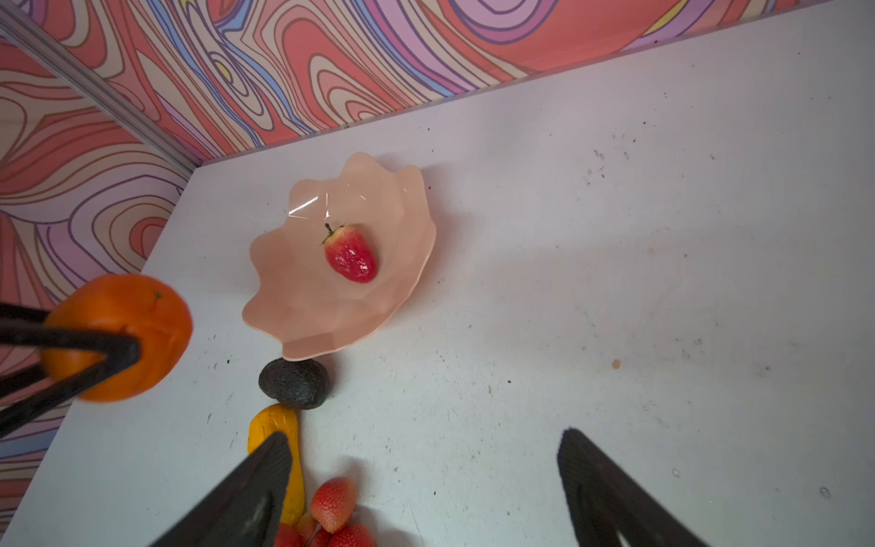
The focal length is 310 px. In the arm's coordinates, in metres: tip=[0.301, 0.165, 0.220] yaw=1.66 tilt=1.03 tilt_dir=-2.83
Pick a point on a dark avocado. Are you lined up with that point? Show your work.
Dark avocado: at (293, 382)
Where the gripper would land if lowered vertically: (505, 455)
Error right in the image ≈ -0.198 m
Error up in the image ≈ 0.064 m
Image right, in the arm's axes = (cos(yaw), sin(yaw)) = (cos(1.66), sin(1.66)) = (-0.089, 0.996)
Image up, in the arm's axes = (-sin(yaw), cos(yaw)) = (-0.996, -0.089)
Move = error right · image right + error up · image up = -0.198 · (-0.089, 0.996) + 0.064 · (-0.996, -0.089) = (-0.046, -0.203) m
Target = tip + move = (0.301, 0.165) + (-0.046, -0.203) = (0.255, -0.038) m
Distance to move = √((-0.046)² + (-0.203)²) = 0.208 m
Lined up (within 0.02 m)? 0.208 ≥ 0.02, so no
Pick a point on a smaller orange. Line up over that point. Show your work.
Smaller orange: at (129, 304)
Where the gripper would land if lowered vertically: (505, 455)
Error right in the image ≈ -0.209 m
Error up in the image ≈ 0.083 m
Image right, in the arm's axes = (cos(yaw), sin(yaw)) = (cos(1.66), sin(1.66)) = (-0.089, 0.996)
Image up, in the arm's axes = (-sin(yaw), cos(yaw)) = (-0.996, -0.089)
Move = error right · image right + error up · image up = -0.209 · (-0.089, 0.996) + 0.083 · (-0.996, -0.089) = (-0.064, -0.216) m
Target = tip + move = (0.301, 0.165) + (-0.064, -0.216) = (0.237, -0.051) m
Distance to move = √((-0.064)² + (-0.216)²) = 0.225 m
Lined up before moving (within 0.02 m)? 0.225 ≥ 0.02, so no
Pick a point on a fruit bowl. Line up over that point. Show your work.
Fruit bowl: at (317, 310)
Where the gripper would land if lowered vertically: (505, 455)
Error right in the image ≈ -0.206 m
Error up in the image ≈ 0.152 m
Image right, in the arm's axes = (cos(yaw), sin(yaw)) = (cos(1.66), sin(1.66)) = (-0.089, 0.996)
Image up, in the arm's axes = (-sin(yaw), cos(yaw)) = (-0.996, -0.089)
Move = error right · image right + error up · image up = -0.206 · (-0.089, 0.996) + 0.152 · (-0.996, -0.089) = (-0.133, -0.219) m
Target = tip + move = (0.301, 0.165) + (-0.133, -0.219) = (0.168, -0.054) m
Distance to move = √((-0.133)² + (-0.219)²) = 0.256 m
Lined up before moving (within 0.02 m)? 0.256 ≥ 0.02, so no
